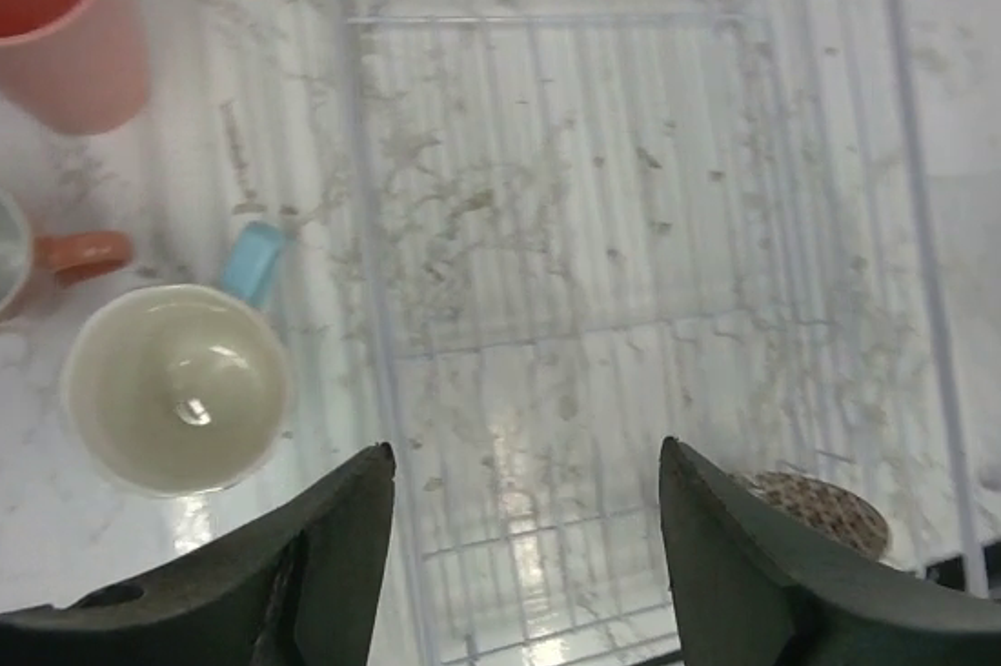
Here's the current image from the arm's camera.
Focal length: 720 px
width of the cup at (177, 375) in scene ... 7.9 centimetres
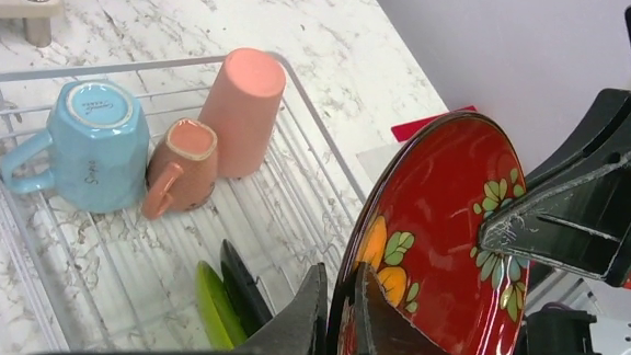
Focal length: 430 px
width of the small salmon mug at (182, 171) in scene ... 6.3 centimetres
